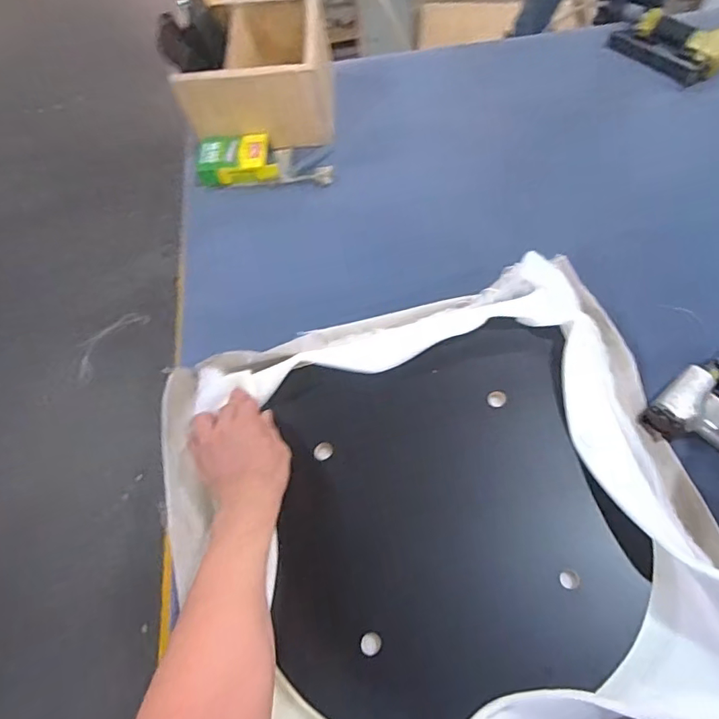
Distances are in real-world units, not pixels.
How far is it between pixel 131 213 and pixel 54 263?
37.2cm

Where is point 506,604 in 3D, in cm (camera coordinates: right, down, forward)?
(15.9, 26.5, 51.3)

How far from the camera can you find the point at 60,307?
221.1 cm

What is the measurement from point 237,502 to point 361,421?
18.5 centimetres

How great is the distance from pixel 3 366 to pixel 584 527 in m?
2.142

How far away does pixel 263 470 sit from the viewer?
0.538m

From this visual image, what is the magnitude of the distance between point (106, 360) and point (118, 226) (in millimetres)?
813

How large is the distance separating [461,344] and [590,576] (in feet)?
1.032

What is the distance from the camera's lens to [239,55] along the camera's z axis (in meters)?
0.963

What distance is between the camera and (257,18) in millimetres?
946

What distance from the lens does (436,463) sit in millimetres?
602

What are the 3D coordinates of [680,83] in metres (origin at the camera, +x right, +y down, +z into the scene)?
(0.553, -0.466, 0.883)

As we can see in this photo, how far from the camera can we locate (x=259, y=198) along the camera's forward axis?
38.18 inches

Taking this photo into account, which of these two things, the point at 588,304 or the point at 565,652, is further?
the point at 588,304

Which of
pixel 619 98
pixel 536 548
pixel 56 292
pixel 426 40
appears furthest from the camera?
pixel 56 292

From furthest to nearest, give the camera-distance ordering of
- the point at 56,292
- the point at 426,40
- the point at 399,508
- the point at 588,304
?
1. the point at 56,292
2. the point at 426,40
3. the point at 588,304
4. the point at 399,508

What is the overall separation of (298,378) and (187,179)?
481 mm

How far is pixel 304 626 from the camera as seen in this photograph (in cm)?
52.2

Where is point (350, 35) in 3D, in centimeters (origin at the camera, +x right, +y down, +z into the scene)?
(-1.7, -121.4, 213.0)

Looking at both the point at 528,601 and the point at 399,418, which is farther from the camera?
the point at 399,418

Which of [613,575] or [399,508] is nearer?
[613,575]

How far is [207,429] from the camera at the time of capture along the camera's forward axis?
1.941 feet

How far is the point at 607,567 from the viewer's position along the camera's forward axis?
1.643ft
